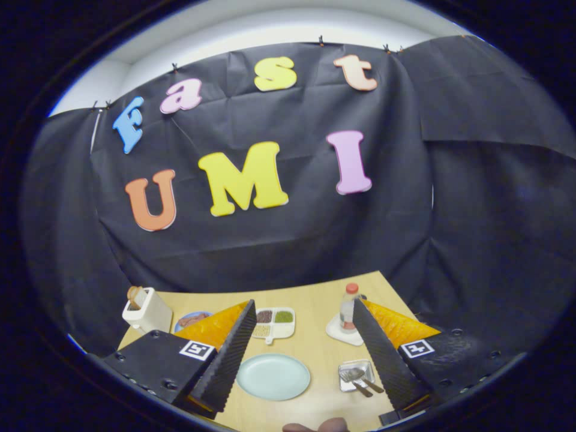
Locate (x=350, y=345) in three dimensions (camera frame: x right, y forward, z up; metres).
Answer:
(0.167, 0.412, -0.429)

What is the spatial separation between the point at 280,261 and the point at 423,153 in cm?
94.2

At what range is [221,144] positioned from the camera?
74.1 cm

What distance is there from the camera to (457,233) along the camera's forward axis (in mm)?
647

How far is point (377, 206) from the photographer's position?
0.834m

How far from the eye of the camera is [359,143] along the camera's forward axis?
0.764 m

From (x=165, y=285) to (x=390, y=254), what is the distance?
1232 millimetres

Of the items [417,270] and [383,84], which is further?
[417,270]

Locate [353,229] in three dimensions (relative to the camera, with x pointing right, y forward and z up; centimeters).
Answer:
(29.9, 84.9, -7.1)

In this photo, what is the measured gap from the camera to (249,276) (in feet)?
2.787

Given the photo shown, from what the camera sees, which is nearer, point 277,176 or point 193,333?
point 193,333

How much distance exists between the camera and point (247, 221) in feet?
2.633

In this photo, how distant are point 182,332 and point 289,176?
0.753 m

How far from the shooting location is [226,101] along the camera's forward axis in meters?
0.699

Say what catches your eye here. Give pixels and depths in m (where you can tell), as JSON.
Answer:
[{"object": "bare plate", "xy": [273, 377]}, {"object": "table", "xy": [316, 300], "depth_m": 0.663}, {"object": "wire cutlery holder", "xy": [356, 375]}]

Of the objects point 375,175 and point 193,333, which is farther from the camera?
point 375,175

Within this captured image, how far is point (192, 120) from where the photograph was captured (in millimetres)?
698

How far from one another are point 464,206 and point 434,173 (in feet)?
0.873
